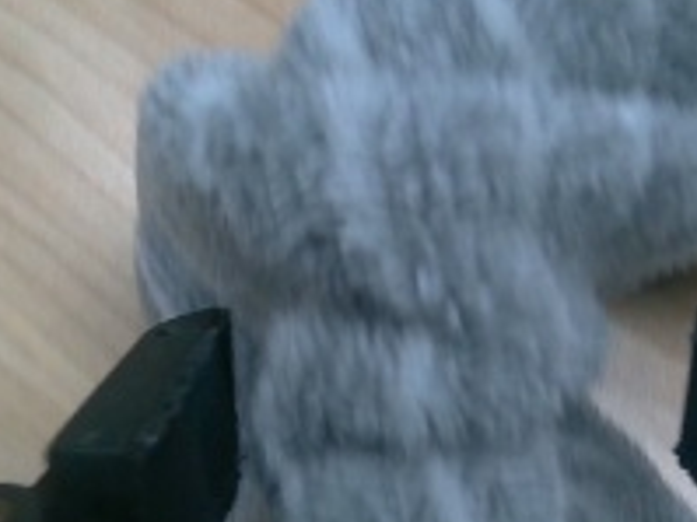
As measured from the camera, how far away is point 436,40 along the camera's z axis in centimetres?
10.0

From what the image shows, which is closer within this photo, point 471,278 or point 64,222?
point 471,278

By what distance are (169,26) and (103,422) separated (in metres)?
0.113

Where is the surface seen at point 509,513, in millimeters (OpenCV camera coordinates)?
(20, 31, 92)

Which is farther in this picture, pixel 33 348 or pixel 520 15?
pixel 33 348

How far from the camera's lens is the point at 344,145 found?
94 mm

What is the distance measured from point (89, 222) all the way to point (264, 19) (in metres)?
0.056

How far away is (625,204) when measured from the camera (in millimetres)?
101

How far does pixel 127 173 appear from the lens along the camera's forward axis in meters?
0.149

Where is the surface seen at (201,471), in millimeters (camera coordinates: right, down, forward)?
(-15, 22, 80)

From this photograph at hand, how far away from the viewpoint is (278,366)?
9.5cm

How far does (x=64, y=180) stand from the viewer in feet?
0.485

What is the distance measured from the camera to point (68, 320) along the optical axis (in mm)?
137

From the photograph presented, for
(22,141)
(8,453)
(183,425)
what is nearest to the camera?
(183,425)

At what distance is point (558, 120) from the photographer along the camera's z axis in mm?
99

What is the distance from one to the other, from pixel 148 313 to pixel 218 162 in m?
0.052

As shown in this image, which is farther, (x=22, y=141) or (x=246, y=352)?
(x=22, y=141)

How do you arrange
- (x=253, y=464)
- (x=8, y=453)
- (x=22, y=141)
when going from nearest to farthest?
(x=253, y=464), (x=8, y=453), (x=22, y=141)

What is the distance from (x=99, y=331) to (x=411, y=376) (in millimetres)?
67

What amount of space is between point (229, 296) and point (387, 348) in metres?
0.023

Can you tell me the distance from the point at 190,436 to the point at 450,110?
0.051m

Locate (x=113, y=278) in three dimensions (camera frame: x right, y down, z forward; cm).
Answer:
(-4.2, 0.3, 14.0)

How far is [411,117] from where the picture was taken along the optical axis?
0.096 m
